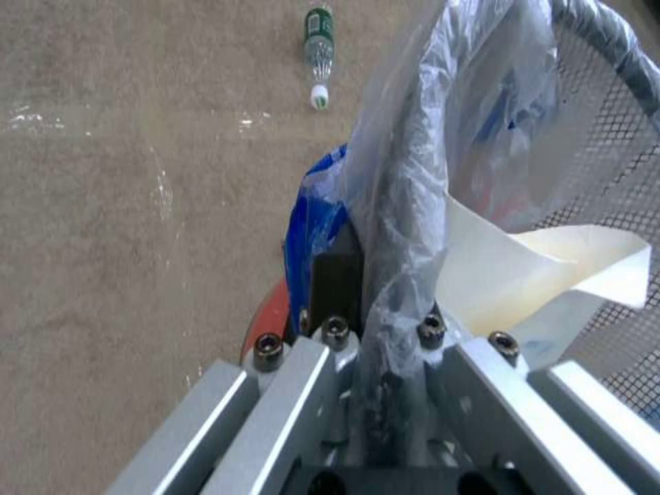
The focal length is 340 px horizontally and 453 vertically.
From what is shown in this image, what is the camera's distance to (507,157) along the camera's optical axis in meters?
0.17

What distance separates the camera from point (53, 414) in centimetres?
35.4

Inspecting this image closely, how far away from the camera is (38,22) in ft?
1.60

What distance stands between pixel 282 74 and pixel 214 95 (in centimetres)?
13.8

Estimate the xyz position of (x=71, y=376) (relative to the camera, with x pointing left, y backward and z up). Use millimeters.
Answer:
(285, -370, -109)

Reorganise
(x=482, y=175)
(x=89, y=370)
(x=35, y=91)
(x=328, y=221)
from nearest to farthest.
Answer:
1. (x=328, y=221)
2. (x=482, y=175)
3. (x=89, y=370)
4. (x=35, y=91)

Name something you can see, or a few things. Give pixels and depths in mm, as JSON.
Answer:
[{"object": "small green-labelled bottle", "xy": [319, 54], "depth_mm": 638}]

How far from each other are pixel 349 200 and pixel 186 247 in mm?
400

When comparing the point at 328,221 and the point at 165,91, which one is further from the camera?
the point at 165,91

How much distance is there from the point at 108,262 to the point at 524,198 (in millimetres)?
453

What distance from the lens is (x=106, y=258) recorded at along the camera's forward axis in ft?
1.39

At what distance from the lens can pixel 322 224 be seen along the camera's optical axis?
12.9cm

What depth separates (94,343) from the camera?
1.275 feet

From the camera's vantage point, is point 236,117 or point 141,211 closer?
point 141,211

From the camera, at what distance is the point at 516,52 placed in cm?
13.0

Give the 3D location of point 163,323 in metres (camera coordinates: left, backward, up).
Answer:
(0.209, -0.424, -0.074)

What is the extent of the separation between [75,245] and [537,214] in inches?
19.12

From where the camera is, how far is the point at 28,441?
0.34m
